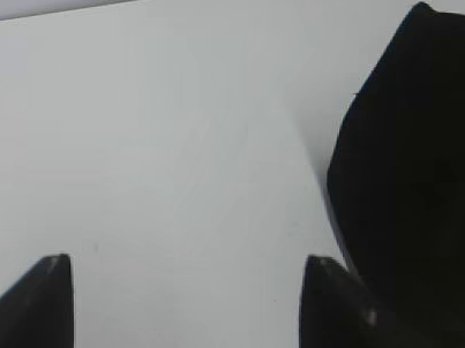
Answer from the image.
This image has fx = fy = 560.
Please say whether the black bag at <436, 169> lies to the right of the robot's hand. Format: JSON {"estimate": true}
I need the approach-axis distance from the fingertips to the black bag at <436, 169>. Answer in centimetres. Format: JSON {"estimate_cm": 16.6}
